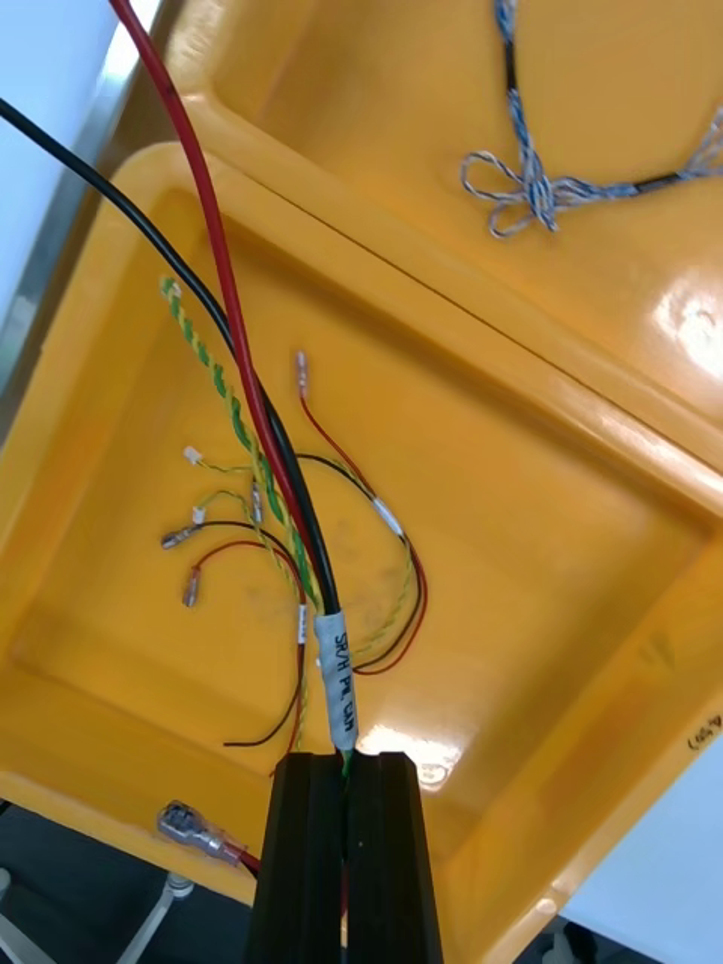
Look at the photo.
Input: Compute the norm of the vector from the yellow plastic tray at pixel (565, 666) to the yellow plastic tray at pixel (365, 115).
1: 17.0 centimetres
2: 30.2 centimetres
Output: 2
